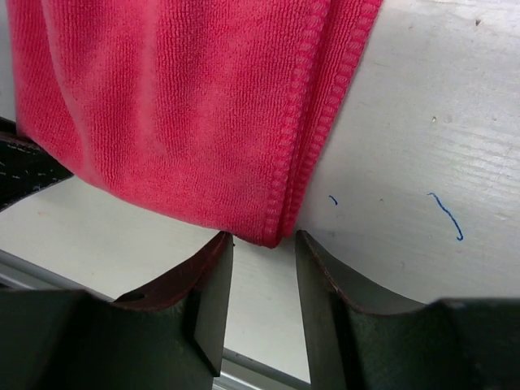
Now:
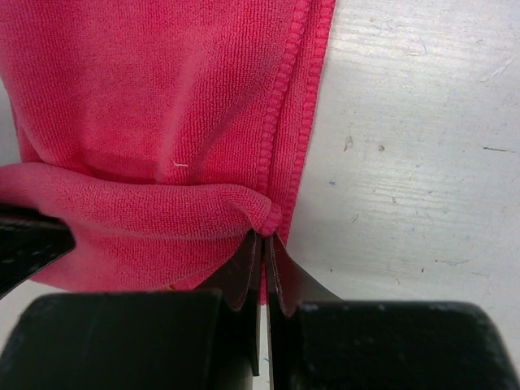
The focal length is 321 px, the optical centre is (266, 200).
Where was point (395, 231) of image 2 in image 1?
out of view
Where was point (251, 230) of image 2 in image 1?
moved
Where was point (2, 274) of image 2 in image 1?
moved
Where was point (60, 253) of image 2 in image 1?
moved
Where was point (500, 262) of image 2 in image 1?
out of view
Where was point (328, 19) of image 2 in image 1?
out of view
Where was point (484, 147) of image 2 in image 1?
out of view
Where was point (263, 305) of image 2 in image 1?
on the gripper
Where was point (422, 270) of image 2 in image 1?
out of view
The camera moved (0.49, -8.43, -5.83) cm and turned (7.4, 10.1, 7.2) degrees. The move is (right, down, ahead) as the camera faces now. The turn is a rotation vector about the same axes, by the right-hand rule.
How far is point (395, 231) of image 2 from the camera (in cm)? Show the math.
In image 1: out of view, so can't triangulate
Estimated depth ≈ 15.8 cm
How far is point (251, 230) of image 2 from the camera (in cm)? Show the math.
In image 1: it moved, so can't triangulate
Estimated depth ≈ 14.2 cm
